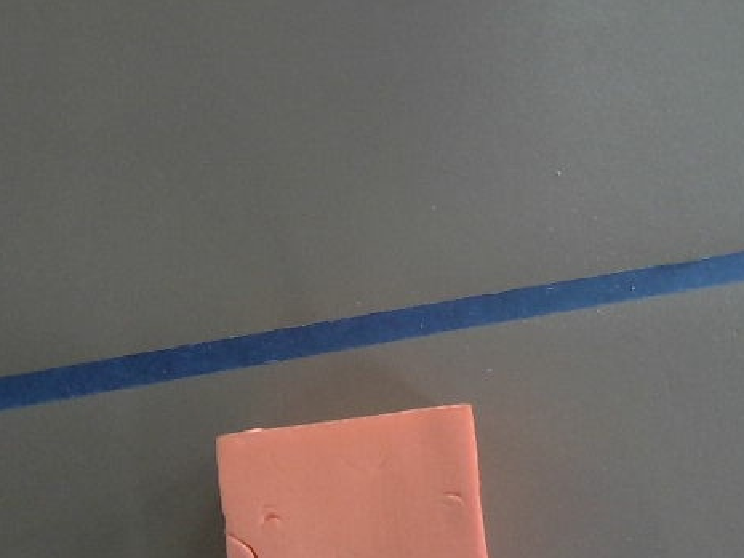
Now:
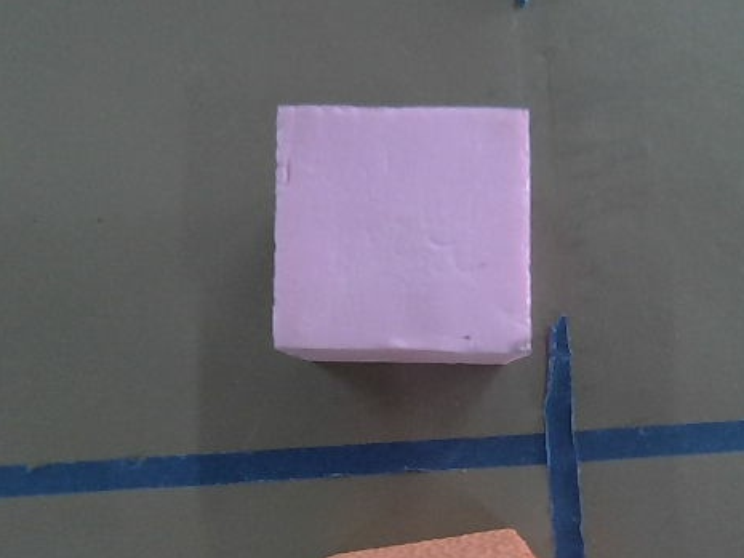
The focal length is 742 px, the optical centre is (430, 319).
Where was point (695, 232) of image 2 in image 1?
out of view
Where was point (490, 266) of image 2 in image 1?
out of view
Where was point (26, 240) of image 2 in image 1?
out of view
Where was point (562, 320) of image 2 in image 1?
out of view
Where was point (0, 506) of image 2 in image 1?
out of view
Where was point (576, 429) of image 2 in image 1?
out of view
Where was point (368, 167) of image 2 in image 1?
out of view
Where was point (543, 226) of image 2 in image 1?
out of view
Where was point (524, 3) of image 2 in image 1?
out of view
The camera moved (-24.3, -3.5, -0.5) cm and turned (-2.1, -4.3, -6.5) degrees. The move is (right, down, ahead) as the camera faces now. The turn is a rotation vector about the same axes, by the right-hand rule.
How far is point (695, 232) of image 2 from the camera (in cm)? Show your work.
Match in image 1: out of view, so can't triangulate
Depth ~ 24.4 cm
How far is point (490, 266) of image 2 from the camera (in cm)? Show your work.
Match in image 1: out of view, so can't triangulate
Depth ~ 18.2 cm
